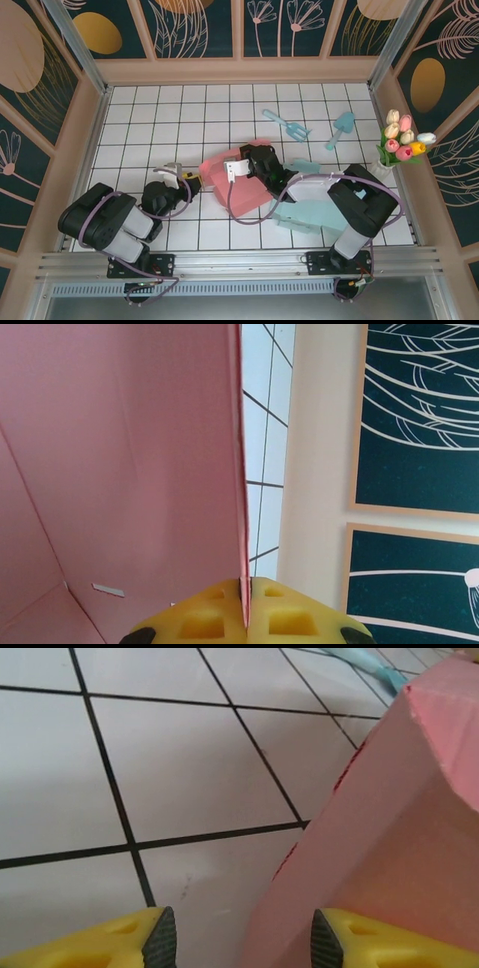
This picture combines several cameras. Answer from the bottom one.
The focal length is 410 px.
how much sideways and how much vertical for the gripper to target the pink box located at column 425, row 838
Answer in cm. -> right 3.3 cm and up 3.0 cm
